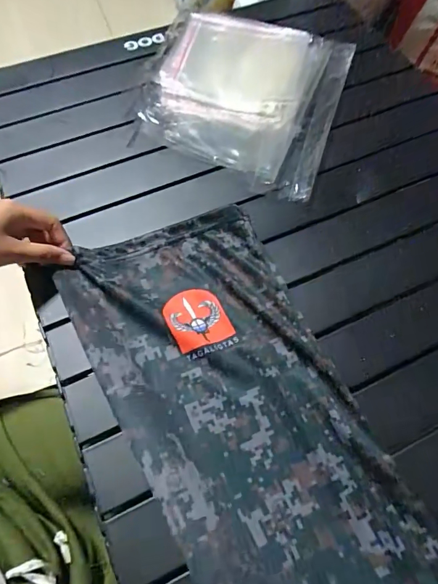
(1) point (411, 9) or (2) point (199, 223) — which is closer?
(2) point (199, 223)

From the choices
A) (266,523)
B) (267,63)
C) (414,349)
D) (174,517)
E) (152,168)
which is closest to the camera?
(174,517)

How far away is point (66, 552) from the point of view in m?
0.36

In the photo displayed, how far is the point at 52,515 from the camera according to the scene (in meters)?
0.36

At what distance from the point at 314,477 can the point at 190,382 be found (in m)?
0.13

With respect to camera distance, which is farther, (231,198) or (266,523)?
(231,198)

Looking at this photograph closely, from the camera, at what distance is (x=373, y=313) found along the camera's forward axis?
38.5 centimetres

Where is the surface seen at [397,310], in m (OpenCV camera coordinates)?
(0.178, 0.019, 0.386)

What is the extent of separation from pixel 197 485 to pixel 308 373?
141mm

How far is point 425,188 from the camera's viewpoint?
0.47 metres

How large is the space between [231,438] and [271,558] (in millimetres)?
90

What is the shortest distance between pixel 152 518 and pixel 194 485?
0.06 metres

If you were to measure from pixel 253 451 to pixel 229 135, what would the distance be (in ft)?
1.22

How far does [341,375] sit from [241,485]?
0.13 meters

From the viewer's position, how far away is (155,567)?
0.948 ft

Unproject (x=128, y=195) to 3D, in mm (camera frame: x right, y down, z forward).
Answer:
(-107, -115, 452)

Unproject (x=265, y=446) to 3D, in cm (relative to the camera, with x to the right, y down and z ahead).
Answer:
(4.0, 13.3, 32.9)

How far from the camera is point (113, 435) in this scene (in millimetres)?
328

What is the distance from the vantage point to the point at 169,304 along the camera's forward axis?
37.8 cm

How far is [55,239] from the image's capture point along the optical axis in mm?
374

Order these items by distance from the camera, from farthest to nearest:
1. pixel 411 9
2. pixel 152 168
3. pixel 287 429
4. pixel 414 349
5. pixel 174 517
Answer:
pixel 411 9 → pixel 152 168 → pixel 414 349 → pixel 287 429 → pixel 174 517

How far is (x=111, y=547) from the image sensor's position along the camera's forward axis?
292 millimetres

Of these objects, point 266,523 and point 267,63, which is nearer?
point 266,523
